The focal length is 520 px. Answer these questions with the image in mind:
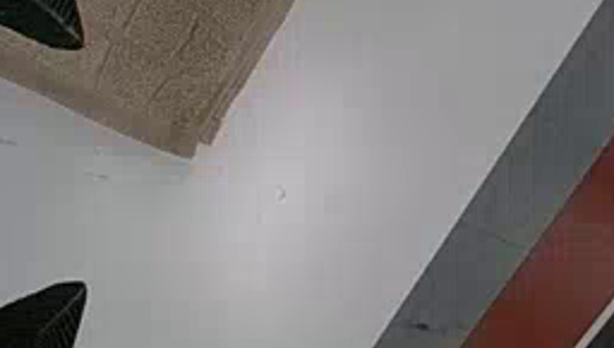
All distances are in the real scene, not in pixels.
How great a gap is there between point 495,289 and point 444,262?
14.04 inches

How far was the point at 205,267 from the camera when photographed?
326 mm

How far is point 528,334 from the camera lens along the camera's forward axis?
7.594ft

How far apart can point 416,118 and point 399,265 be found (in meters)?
0.12

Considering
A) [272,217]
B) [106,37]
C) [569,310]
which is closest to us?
[106,37]

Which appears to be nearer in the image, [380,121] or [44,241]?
[44,241]

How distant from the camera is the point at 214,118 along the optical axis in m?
0.28

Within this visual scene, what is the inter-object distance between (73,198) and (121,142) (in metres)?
0.04

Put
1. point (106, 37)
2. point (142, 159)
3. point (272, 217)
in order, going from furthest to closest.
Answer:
point (272, 217), point (142, 159), point (106, 37)

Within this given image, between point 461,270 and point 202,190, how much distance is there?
1.70 metres

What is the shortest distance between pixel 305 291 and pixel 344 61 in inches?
6.62

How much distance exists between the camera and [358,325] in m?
0.42

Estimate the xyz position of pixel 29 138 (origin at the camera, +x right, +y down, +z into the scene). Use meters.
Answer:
(-0.133, -0.017, 0.244)

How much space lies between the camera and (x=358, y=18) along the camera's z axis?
29.5cm

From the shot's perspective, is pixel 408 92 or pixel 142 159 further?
pixel 408 92

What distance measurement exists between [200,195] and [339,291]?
146 millimetres

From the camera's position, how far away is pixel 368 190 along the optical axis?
357 mm

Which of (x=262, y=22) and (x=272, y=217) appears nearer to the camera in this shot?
(x=262, y=22)

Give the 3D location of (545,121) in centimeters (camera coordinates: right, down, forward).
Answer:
(75.6, -16.8, 167.9)

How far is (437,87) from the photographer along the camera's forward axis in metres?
0.34

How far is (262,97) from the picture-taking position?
0.29 metres

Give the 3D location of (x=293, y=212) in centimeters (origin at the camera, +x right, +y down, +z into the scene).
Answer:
(-0.9, 2.5, 33.7)

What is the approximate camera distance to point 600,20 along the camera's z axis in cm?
157.6
